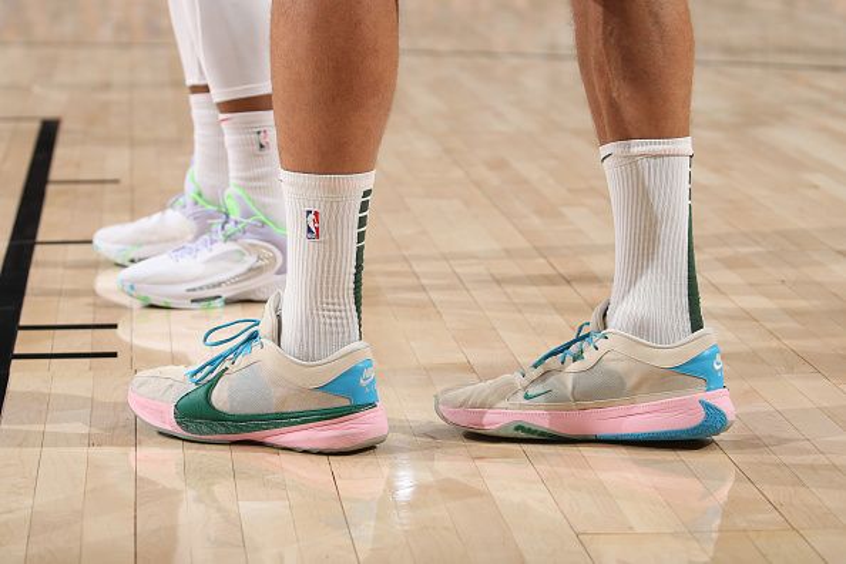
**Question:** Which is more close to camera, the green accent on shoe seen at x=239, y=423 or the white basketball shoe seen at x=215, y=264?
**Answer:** Pretty sure it's the green accent on shoe.

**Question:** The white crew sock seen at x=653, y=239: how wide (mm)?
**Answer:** I'd say 82 mm.

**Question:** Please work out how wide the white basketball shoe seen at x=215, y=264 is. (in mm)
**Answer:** It's about 96 mm across.

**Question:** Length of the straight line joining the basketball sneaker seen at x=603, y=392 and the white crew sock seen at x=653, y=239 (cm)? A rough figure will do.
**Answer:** ~17 cm

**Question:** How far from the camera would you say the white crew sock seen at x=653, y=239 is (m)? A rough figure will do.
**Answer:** Approximately 2.49 m.

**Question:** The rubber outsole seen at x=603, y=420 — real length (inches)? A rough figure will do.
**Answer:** I'd put the rubber outsole seen at x=603, y=420 at 12 in.

